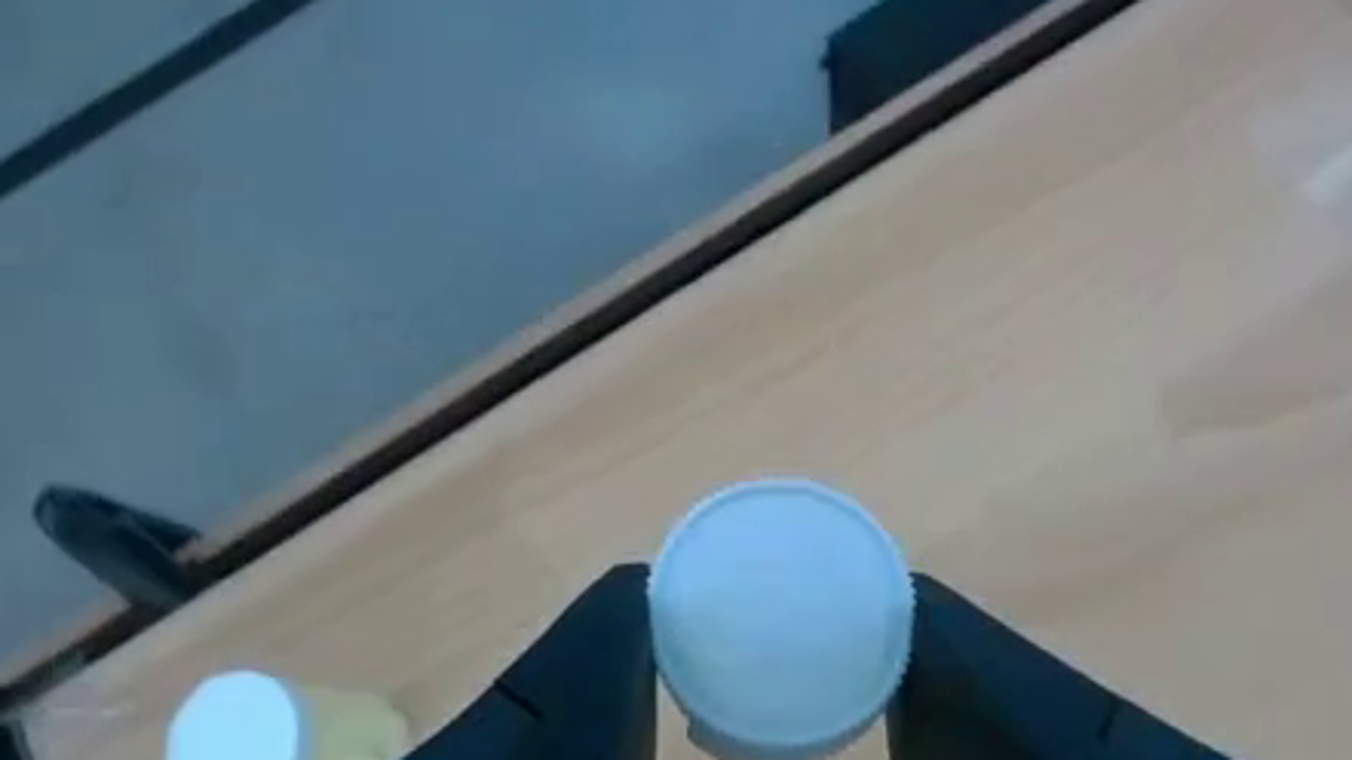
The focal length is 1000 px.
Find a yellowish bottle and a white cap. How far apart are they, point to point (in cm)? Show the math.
Yellowish bottle: at (259, 737), depth ≈ 18.3 cm
White cap: at (780, 614), depth ≈ 9.4 cm
Gap across the image ≈ 9.6 cm
Depth gap = 18.3 − 9.4 = 8.9 cm
Total distance = √(gap across the image² + depth gap²) = √(9.6² + 8.9²) = 13.1 cm
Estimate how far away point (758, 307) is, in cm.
26.0
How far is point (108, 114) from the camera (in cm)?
146.3
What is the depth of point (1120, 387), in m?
0.240
